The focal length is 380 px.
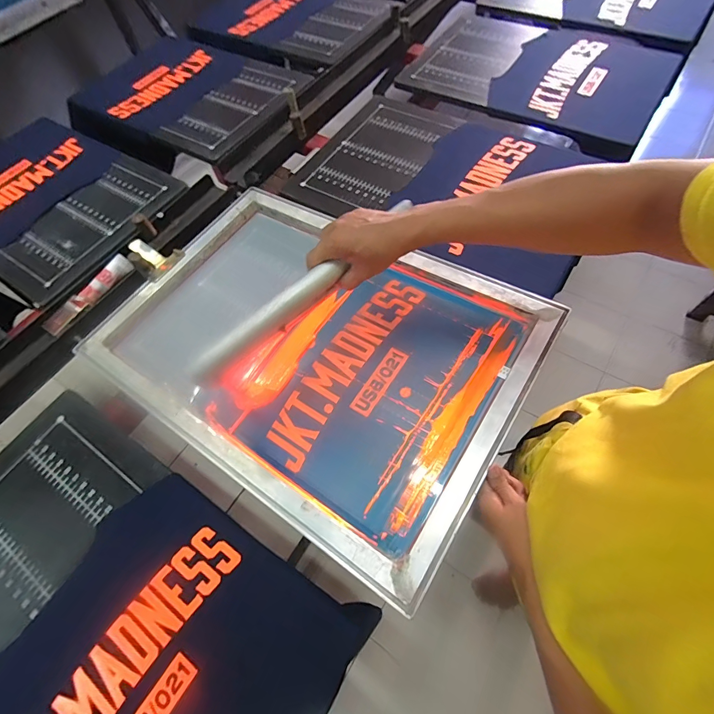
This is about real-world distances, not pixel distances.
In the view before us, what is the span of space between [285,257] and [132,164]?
1.642 ft

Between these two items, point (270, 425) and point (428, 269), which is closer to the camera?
point (270, 425)

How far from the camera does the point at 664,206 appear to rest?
31.7 cm

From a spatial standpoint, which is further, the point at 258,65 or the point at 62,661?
the point at 258,65

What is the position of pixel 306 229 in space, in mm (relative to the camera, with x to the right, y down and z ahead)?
(-99, -243, 731)

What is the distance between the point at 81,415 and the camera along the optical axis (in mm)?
608

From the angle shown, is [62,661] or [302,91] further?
[302,91]

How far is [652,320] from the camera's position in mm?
1332

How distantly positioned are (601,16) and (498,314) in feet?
3.463

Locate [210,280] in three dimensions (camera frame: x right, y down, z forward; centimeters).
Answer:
(-27.4, -14.1, 70.9)

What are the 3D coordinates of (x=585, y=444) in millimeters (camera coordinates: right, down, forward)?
(227, 87, 372)

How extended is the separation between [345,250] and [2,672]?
654mm

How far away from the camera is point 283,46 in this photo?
1114mm

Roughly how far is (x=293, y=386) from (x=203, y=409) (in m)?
0.142

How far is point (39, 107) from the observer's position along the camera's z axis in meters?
1.717

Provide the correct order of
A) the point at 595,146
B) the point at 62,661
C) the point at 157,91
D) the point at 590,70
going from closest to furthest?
the point at 62,661
the point at 595,146
the point at 590,70
the point at 157,91

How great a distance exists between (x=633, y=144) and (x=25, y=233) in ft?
4.330

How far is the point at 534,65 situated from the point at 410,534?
3.719 ft

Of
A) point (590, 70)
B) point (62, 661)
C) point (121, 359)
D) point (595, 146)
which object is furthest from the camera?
point (590, 70)

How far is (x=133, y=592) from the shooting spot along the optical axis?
488 millimetres

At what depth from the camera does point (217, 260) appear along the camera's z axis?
2.428 ft

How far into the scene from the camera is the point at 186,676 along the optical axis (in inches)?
17.12

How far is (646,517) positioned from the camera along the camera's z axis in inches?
9.83
